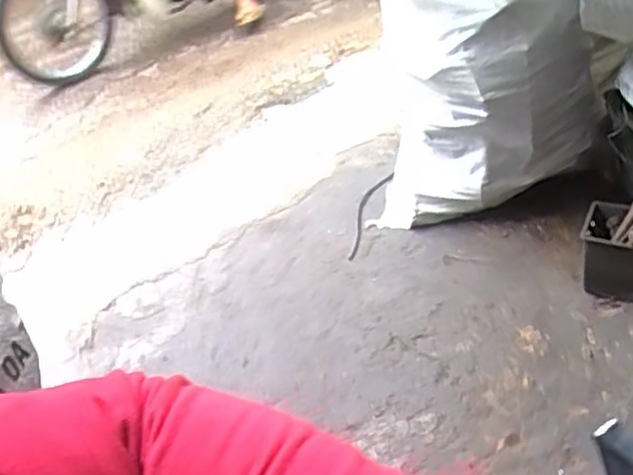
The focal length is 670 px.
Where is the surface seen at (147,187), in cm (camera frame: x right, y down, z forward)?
(-54.2, -16.0, 217.8)

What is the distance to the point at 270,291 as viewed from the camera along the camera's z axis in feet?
4.685

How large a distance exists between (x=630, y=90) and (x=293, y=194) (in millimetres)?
869

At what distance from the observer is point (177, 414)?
281 millimetres

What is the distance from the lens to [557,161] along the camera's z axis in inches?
56.14

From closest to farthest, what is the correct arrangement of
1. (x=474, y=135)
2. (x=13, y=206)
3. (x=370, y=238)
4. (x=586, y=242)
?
(x=586, y=242) → (x=474, y=135) → (x=370, y=238) → (x=13, y=206)

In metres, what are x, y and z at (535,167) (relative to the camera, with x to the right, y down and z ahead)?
(0.474, -0.151, 1.418)

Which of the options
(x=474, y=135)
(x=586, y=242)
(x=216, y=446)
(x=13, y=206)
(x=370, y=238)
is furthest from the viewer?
(x=13, y=206)

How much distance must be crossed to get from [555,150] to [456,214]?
253mm

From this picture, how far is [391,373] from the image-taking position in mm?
1198

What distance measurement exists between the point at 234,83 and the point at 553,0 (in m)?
1.869

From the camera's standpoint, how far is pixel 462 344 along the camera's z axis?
120.6 cm

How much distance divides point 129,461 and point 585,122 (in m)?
1.335

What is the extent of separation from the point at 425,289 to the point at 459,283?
72mm

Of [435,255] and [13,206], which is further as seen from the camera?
[13,206]

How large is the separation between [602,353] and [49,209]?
5.724 feet

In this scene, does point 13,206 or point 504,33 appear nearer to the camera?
point 504,33

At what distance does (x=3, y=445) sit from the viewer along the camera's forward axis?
0.788 feet

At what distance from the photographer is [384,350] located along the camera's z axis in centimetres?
123.2

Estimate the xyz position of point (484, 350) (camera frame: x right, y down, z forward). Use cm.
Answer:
(30.6, 20.6, 120.0)

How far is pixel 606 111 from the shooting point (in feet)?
4.502

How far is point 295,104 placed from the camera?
2.551 metres

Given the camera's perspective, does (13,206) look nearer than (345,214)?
No
